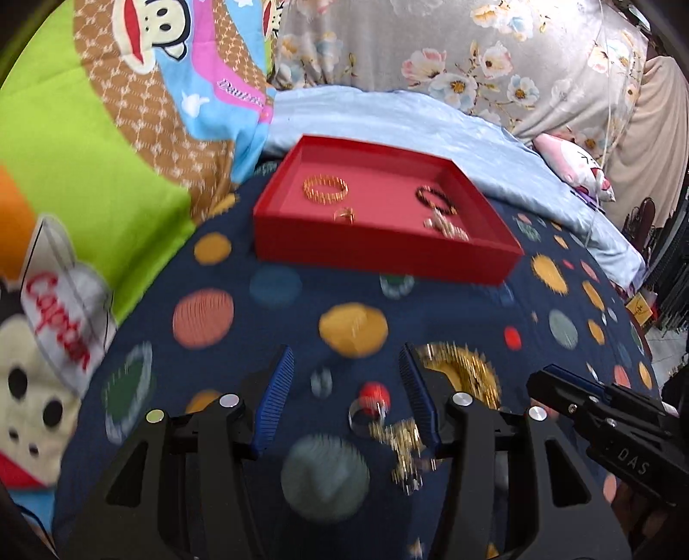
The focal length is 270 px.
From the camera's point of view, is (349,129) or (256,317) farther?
(349,129)

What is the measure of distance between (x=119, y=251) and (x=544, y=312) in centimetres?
39.7

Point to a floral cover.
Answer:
(452, 52)

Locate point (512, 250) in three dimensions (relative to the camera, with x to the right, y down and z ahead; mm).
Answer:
(152, -27, 206)

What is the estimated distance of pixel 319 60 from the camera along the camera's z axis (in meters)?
0.824

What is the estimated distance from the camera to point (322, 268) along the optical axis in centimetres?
22.6

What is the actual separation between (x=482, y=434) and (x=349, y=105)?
0.894 metres

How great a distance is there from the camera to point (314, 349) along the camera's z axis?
169mm

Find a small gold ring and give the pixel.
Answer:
(345, 216)

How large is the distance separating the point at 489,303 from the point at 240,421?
228 mm

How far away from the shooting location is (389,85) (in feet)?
2.986

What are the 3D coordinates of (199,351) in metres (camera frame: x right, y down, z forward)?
(-0.096, 0.047, 0.152)

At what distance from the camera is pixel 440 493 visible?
10.8 cm

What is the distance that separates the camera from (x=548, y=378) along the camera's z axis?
0.116m

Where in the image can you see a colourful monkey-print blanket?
[86, 151]

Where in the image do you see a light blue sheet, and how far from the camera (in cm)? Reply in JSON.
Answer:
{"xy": [409, 125], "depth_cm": 60.3}

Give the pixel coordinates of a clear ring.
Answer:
[366,414]

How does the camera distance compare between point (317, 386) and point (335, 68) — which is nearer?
point (317, 386)

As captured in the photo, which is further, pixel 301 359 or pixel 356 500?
pixel 301 359

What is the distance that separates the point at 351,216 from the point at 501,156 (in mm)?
659

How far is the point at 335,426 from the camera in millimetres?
135

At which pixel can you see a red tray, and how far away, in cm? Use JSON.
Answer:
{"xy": [379, 254], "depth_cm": 21.4}

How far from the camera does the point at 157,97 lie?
21.1 centimetres
